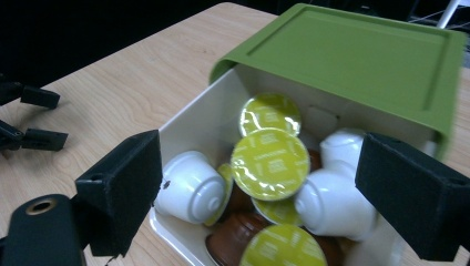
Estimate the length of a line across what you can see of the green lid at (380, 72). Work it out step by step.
True size ≈ 13.7 cm
Opposite edges: (260, 31), (454, 97)
Size in pixels = √((454 - 260)² + (97 - 31)²) = 205 px
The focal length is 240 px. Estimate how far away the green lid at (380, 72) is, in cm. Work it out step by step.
Depth = focal length · true size / size in pixels = 240 · 13.7 / 205 = 16.0 cm
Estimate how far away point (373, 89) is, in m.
0.146
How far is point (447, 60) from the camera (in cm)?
15.8
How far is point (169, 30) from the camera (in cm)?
50.8
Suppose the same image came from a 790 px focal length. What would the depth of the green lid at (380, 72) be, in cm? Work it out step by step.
Depth = focal length · true size / size in pixels = 790 · 13.7 / 205 = 52.8 cm
